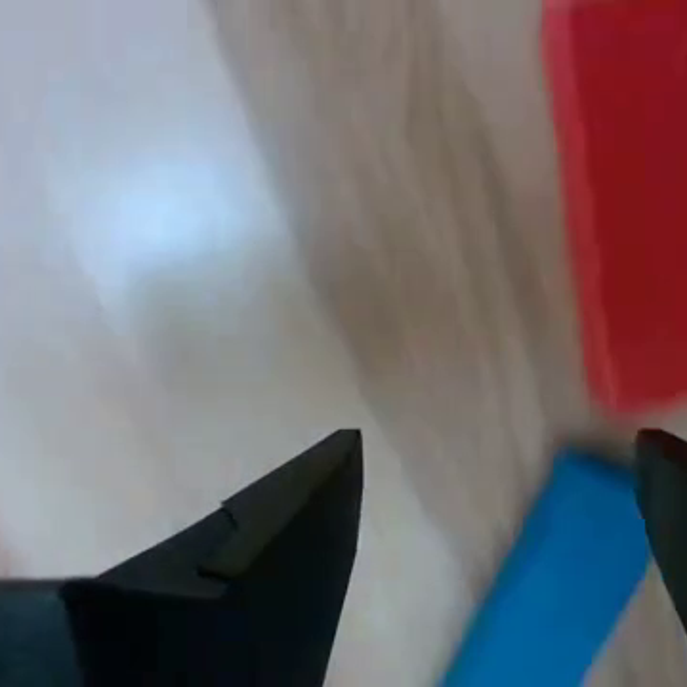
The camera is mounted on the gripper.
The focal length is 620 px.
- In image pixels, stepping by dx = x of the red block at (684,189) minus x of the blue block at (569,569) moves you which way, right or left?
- right
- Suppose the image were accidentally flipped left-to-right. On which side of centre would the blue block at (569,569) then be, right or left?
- left
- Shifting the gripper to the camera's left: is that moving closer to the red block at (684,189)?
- no
